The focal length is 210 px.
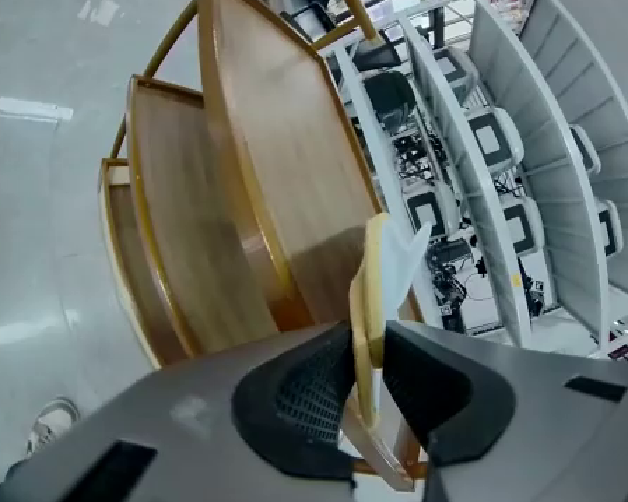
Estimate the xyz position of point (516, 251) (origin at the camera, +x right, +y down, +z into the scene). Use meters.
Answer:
(0.923, 0.034, 0.705)

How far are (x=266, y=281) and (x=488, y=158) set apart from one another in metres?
0.987

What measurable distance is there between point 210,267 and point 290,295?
9.89 inches

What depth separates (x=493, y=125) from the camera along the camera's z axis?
58.6 centimetres

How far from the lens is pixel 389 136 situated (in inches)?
46.88

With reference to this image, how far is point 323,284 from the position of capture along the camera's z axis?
7.47 inches

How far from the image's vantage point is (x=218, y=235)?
355mm

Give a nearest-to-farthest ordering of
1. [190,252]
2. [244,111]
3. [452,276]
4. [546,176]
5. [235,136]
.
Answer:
[235,136]
[244,111]
[190,252]
[546,176]
[452,276]

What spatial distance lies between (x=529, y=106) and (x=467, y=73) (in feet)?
1.183

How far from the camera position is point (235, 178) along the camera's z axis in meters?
0.127

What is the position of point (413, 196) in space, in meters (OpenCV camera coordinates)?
(0.467, -0.256, 0.903)

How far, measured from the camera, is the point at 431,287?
1021mm

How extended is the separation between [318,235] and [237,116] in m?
0.121

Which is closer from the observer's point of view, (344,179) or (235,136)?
(235,136)

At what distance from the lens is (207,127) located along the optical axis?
0.364 meters

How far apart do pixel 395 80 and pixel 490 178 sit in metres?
0.792

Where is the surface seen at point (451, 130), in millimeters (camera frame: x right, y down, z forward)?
(730, -654, 874)

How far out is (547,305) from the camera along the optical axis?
2.948 feet

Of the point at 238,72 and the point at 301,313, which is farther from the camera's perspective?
the point at 238,72

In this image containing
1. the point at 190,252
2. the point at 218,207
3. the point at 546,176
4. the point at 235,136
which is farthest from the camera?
the point at 546,176

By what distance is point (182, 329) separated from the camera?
270 mm

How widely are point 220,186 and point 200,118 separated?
0.145m

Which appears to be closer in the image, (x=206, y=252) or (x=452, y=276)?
(x=206, y=252)
